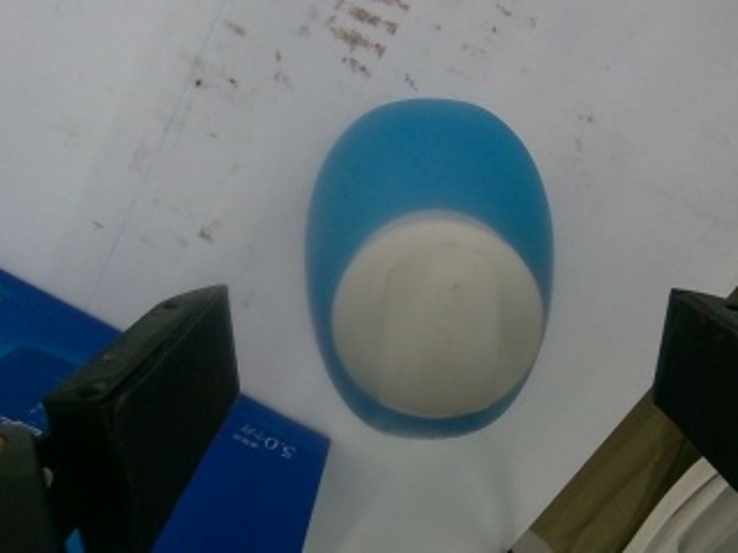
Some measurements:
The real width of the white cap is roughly 3.1 centimeters.
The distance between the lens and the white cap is 6.7 centimeters.
